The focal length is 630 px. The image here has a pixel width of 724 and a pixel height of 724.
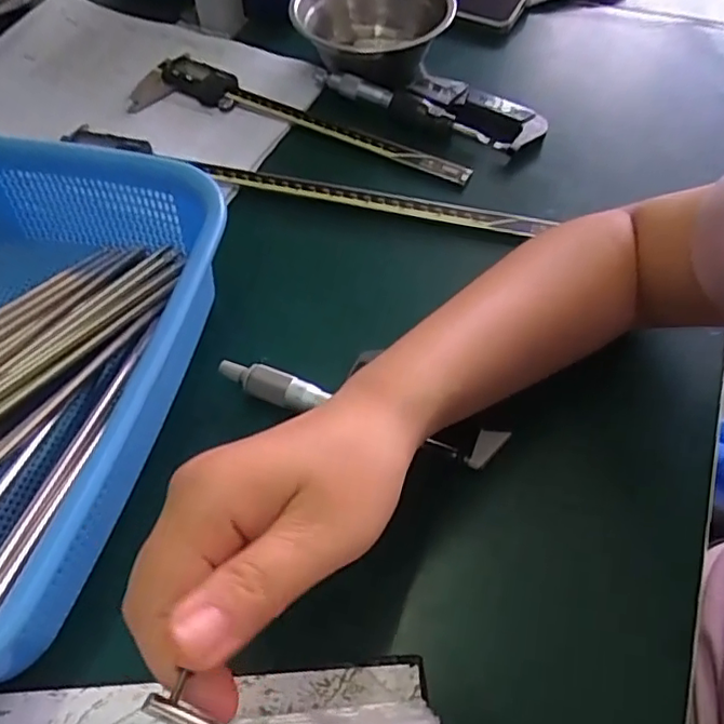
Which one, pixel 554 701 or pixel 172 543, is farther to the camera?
pixel 554 701

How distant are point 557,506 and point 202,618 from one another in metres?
0.29

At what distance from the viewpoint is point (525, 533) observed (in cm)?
40.9

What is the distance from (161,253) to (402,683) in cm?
27.7

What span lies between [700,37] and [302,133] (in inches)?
13.75

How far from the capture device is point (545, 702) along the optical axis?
0.40 metres

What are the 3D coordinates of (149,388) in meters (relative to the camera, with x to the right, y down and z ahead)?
(-0.119, 0.015, 0.352)

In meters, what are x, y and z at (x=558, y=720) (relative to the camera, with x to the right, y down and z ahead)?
(0.123, 0.225, 0.395)

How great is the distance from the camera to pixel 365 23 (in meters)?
0.52

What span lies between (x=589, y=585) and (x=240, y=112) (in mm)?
425

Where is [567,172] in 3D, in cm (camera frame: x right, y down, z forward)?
(15.3, -14.1, 46.9)

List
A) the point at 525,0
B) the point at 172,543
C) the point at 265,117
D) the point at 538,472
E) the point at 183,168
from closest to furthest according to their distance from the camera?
the point at 172,543, the point at 183,168, the point at 538,472, the point at 265,117, the point at 525,0

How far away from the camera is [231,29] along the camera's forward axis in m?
0.54

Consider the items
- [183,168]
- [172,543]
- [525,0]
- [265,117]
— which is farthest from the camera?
[525,0]

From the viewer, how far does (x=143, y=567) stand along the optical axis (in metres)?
0.19

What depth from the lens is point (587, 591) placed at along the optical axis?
408 mm

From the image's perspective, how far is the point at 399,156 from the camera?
1.502 feet

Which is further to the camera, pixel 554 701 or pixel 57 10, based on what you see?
pixel 57 10

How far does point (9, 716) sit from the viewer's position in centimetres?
26.5

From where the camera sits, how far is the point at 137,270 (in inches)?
15.12

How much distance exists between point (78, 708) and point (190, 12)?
533mm

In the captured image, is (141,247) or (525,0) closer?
(141,247)

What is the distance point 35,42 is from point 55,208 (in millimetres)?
235
